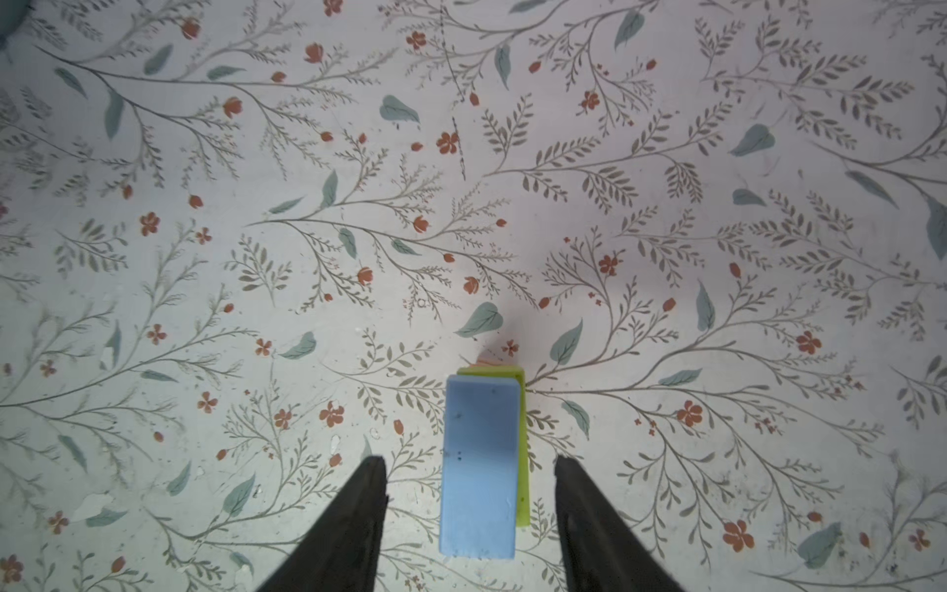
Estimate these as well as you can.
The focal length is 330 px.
Prompt: Jaw opening for the light blue block?
1. 0.5 in
2. 1.1 in
Response: 2

Prompt: How much distance separates the camera from the light blue block?
1. 8.0 in
2. 3.1 in
3. 5.0 in
Response: 3

